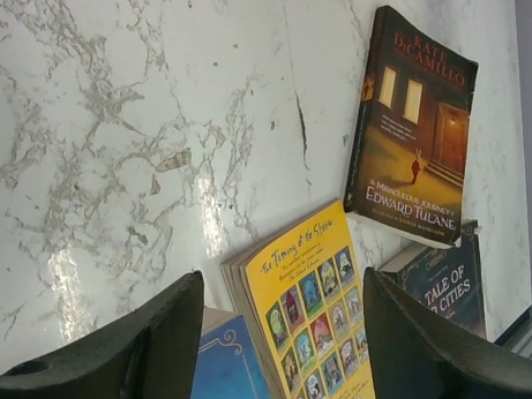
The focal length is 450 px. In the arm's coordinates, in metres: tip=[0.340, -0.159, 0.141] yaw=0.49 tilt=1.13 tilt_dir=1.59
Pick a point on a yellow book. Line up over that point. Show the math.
Yellow book: at (297, 285)
Spot straight below the gripper: (115, 268)
Gap right in the image ≈ 0.135 m
Gap up in the image ≈ -0.017 m
Image right, in the arm's axes = (cos(yaw), sin(yaw)) = (cos(0.49), sin(0.49)) = (0.882, 0.471)
Image up, in the arm's axes = (-sin(yaw), cos(yaw)) = (-0.471, 0.882)
Move = gap right * image right + gap up * image up = 0.135 * (0.882, 0.471) + (-0.017) * (-0.471, 0.882) = (0.127, 0.049) m
Target = tip + move = (0.340, -0.159) + (0.127, 0.049) = (0.467, -0.110) m
Distance to move = sqrt(0.127^2 + 0.049^2) = 0.136 m
Lined up to begin with (within 0.02 m)? 0.136 >= 0.02, so no
